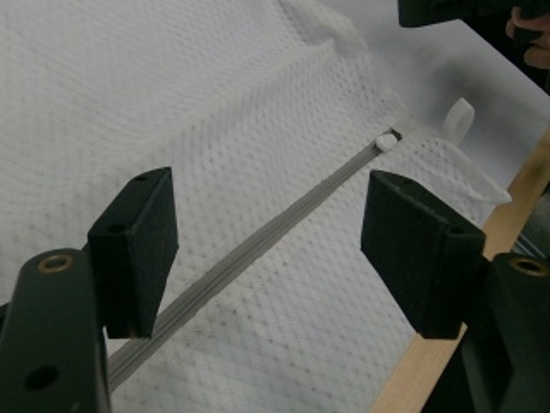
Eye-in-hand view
- Need depth of the zipper @ (x=260, y=246) from the camera. Roughly is fine.
- Approximately 0.19 m
- Does the slider @ (x=387, y=140) sit beyond the 0.2 m mark from the camera?
- Yes
- At what distance from the camera does the surface at (x=35, y=131) appear? Roughly is fine.
- Approximately 0.17 m
- Report the depth value at the surface at (x=507, y=308). Roughly is fine.
- Approximately 0.07 m
